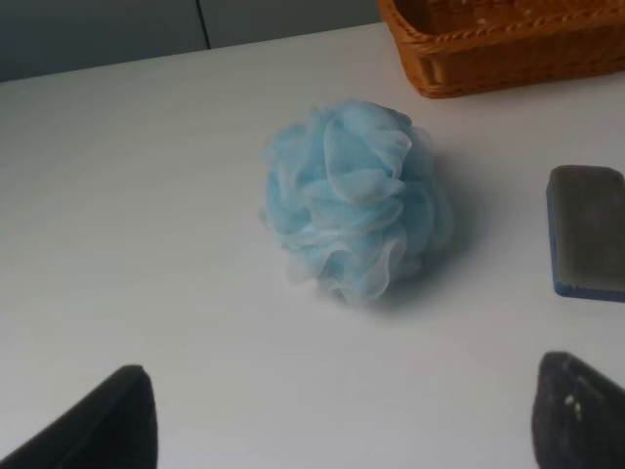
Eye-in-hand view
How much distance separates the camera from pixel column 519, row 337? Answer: about 42.6cm
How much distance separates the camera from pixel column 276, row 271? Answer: about 48.1cm
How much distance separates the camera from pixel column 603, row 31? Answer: about 53.0cm
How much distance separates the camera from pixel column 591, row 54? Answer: about 56.0cm
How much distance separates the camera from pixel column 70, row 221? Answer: about 53.1cm
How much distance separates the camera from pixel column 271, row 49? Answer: about 68.1cm
